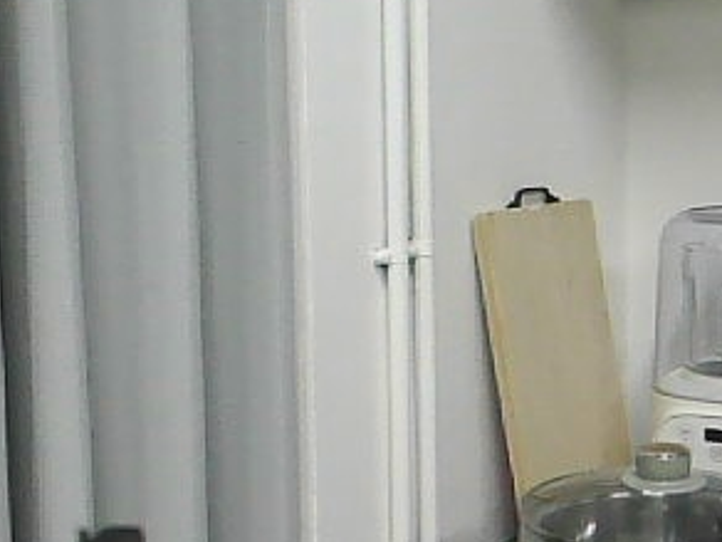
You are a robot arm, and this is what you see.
How far apart, point to point, are the spot at pixel [522, 263] and the spot at pixel [11, 258], in centimeters? -> 67.3 centimeters
Range to the spot at pixel [310, 464], in centimeters? -> 106.2 centimeters
camera to the spot at pixel [250, 535] distance pls
Use centimeters. -> 100.6 centimeters
